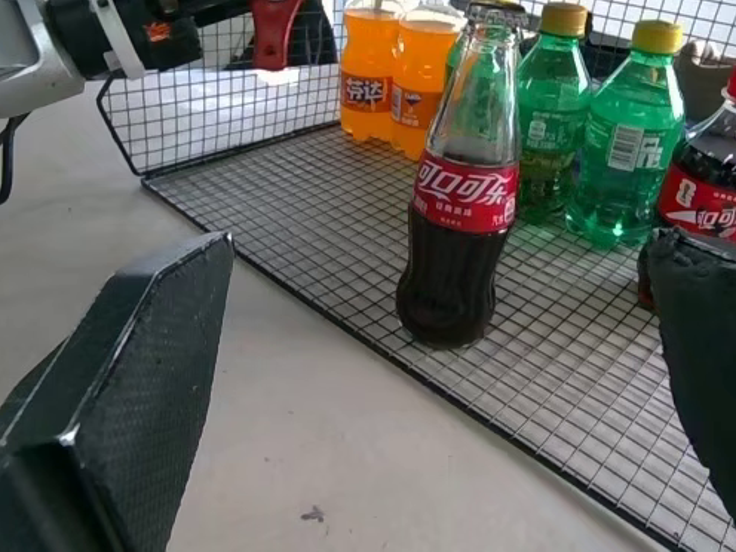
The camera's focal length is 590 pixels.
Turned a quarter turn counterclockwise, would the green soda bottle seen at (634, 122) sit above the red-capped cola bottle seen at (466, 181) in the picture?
yes
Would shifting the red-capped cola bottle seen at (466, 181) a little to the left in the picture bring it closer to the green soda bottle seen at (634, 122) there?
no
